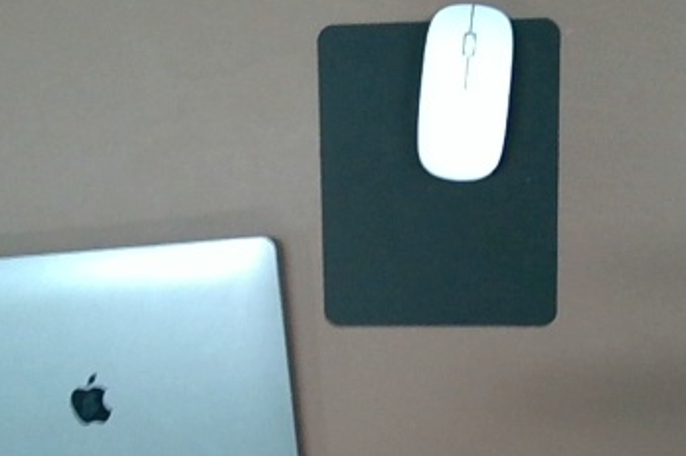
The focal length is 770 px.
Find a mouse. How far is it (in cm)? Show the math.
Pixel: (467, 66)
Opposite edges: (456, 181), (473, 4)
Size in the image = √((473 - 456)² + (181 - 4)²) = 178 px
True size ≈ 11.4 cm
Distance from the camera = focal length · true size / size in the image = 770 · 11.4 / 178 = 49.3 cm
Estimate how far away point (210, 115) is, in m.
0.536
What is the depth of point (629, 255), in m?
0.530
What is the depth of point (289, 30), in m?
0.524
